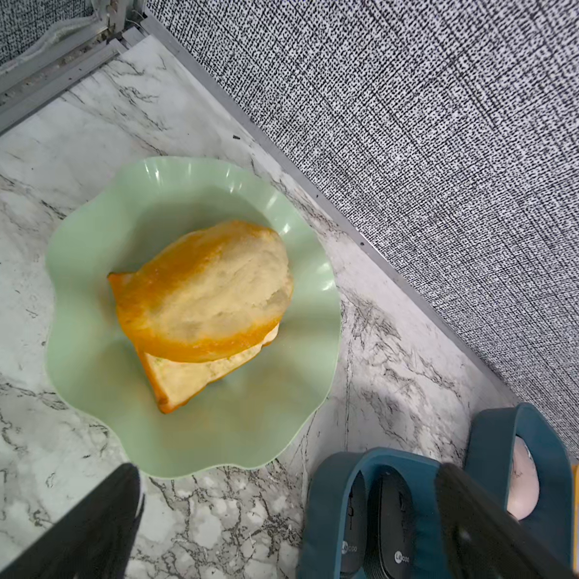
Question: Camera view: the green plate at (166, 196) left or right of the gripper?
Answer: Left

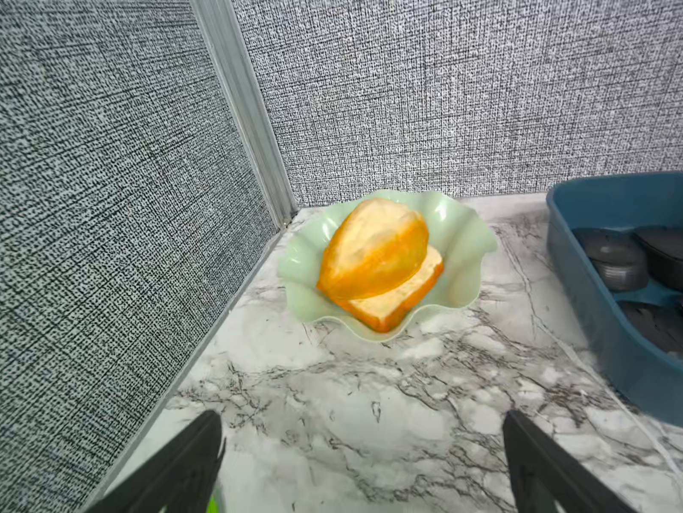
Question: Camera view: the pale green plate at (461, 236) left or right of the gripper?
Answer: Right

